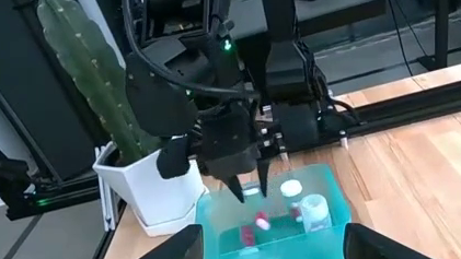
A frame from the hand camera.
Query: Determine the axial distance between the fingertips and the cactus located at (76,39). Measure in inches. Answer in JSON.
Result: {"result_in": 14.3}
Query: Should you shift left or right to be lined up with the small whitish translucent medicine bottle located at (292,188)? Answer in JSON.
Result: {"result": "right"}
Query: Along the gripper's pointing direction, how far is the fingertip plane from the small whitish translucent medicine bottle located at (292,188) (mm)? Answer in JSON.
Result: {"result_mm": 329}
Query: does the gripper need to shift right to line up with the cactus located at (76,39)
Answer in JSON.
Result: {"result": false}
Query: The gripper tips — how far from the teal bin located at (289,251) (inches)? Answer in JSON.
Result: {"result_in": 12.1}
